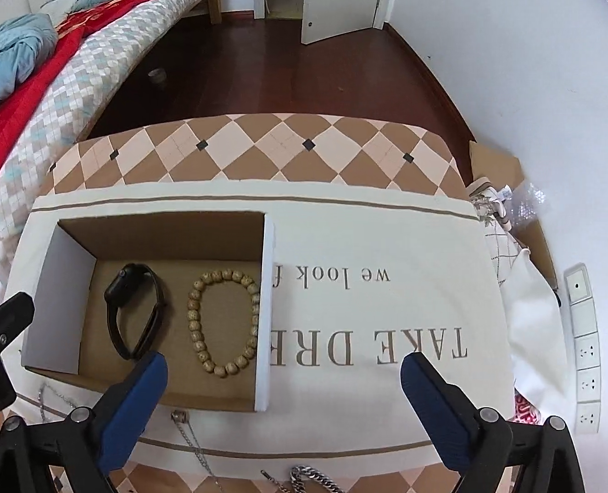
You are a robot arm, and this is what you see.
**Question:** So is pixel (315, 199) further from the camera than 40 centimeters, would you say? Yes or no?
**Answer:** No.

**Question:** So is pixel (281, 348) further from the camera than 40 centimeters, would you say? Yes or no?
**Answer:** No.

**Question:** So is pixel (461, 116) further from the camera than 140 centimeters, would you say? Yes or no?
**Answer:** No.

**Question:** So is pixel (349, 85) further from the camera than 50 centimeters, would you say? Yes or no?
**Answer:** Yes.

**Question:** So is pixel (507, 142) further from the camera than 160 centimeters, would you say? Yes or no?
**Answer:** No.

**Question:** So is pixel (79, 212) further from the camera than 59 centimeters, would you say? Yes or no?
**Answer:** No.

